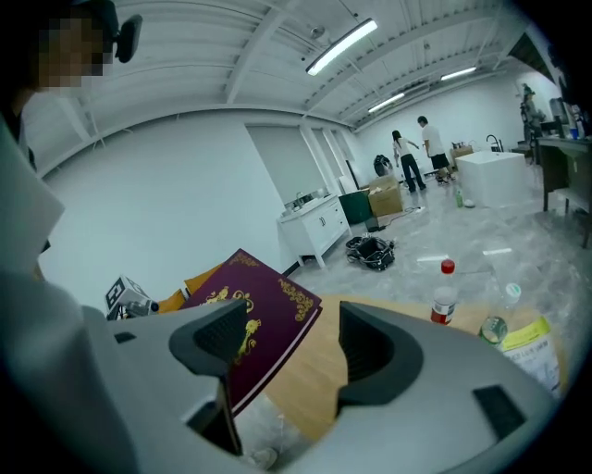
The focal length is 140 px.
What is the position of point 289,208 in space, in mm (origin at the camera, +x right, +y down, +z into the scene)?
(-77, -362, 1938)

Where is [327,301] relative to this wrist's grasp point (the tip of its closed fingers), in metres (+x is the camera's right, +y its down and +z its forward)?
(0.140, 0.214, 0.411)

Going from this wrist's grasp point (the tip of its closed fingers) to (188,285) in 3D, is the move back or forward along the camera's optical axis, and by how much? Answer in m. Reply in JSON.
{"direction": "forward", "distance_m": 0.992}

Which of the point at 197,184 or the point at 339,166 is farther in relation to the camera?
the point at 339,166

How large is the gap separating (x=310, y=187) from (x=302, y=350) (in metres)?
2.713

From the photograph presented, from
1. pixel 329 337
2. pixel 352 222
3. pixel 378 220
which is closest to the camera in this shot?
pixel 329 337

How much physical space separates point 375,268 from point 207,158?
231.2 cm

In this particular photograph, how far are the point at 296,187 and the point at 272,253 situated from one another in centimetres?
131.3

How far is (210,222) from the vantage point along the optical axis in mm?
1484

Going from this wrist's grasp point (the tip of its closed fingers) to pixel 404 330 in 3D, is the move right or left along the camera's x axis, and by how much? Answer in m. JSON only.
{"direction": "right", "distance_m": 0.051}

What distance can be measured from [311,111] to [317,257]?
322.4cm

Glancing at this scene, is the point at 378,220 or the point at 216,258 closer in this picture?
the point at 216,258

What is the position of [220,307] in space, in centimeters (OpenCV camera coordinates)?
(-4.1, 4.1, 6.7)

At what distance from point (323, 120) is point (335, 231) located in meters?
3.338

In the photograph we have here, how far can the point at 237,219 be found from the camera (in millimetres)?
1658

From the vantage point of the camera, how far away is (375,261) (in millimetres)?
1212

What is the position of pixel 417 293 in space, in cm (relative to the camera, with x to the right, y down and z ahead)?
(83.7, 39.9, 72.4)

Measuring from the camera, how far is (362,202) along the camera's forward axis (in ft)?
7.757

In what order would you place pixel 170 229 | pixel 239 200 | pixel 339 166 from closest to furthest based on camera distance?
1. pixel 170 229
2. pixel 239 200
3. pixel 339 166

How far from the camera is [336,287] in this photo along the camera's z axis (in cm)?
123.2

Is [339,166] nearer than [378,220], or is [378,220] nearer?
[378,220]

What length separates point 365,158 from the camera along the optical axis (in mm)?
4143

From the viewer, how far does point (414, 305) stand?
0.308 meters

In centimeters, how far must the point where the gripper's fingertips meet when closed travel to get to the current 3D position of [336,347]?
36.2

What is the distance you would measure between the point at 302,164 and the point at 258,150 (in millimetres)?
953

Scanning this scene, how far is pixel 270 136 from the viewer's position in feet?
7.416

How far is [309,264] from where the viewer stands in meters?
1.914
